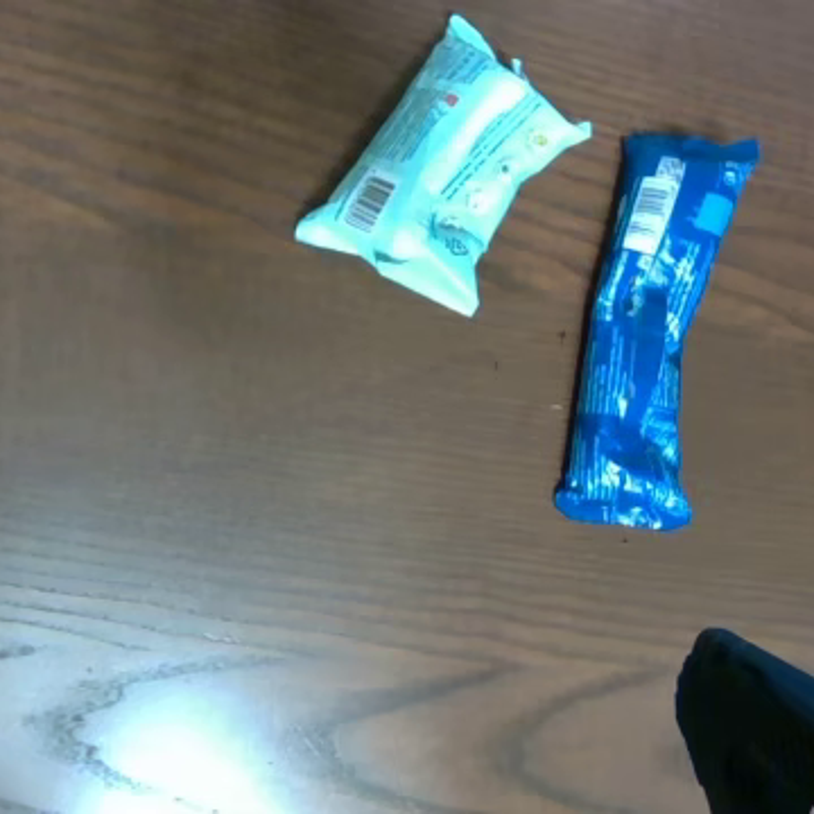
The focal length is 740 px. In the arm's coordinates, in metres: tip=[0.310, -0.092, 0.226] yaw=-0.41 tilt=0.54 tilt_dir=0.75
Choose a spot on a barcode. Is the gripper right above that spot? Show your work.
Barcode: pixel (369, 202)
Going straight down, the gripper lands at: (200, 500)
Offset right in the picture ≈ 0.066 m
Offset up in the picture ≈ 0.128 m
Picture right, in the arm's axes = (cos(yaw), sin(yaw)) = (cos(-0.41), sin(-0.41)) = (0.917, -0.399)
Picture up, in the arm's axes = (-sin(yaw), cos(yaw)) = (0.399, 0.917)
Move = offset right × picture right + offset up × picture up = 0.066 × (0.917, -0.399) + 0.128 × (0.399, 0.917) = (0.112, 0.091) m
New position = tip + move = (0.310, -0.092) + (0.112, 0.091) = (0.422, -0.001) m
Distance to move = √(0.112² + 0.091²) = 0.144 m
Lined up (within 0.02 m)? 0.144 ≥ 0.02, so no
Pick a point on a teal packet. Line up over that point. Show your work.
Teal packet: pixel (473, 132)
Going straight down, the gripper lands at: (200, 500)
Offset right in the picture ≈ 0.111 m
Offset up in the picture ≈ 0.161 m
Picture right, in the arm's axes = (cos(yaw), sin(yaw)) = (cos(-0.41), sin(-0.41)) = (0.917, -0.399)
Picture up, in the arm's axes = (-sin(yaw), cos(yaw)) = (0.399, 0.917)
Move = offset right × picture right + offset up × picture up = 0.111 × (0.917, -0.399) + 0.161 × (0.399, 0.917) = (0.166, 0.103) m
New position = tip + move = (0.310, -0.092) + (0.166, 0.103) = (0.476, 0.011) m
Distance to move = √(0.166² + 0.103²) = 0.195 m
Lined up to begin with (within 0.02 m)? 0.195 ≥ 0.02, so no
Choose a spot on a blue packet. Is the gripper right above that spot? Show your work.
Blue packet: pixel (686, 172)
Going straight down, the gripper lands at: (200, 500)
Offset right in the picture ≈ 0.220 m
Offset up in the picture ≈ 0.154 m
Picture right, in the arm's axes = (cos(yaw), sin(yaw)) = (cos(-0.41), sin(-0.41)) = (0.917, -0.399)
Picture up, in the arm's axes = (-sin(yaw), cos(yaw)) = (0.399, 0.917)
Move = offset right × picture right + offset up × picture up = 0.220 × (0.917, -0.399) + 0.154 × (0.399, 0.917) = (0.263, 0.053) m
New position = tip + move = (0.310, -0.092) + (0.263, 0.053) = (0.573, -0.039) m
Distance to move = √(0.263² + 0.053²) = 0.268 m
Lined up (within 0.02 m)? 0.268 ≥ 0.02, so no
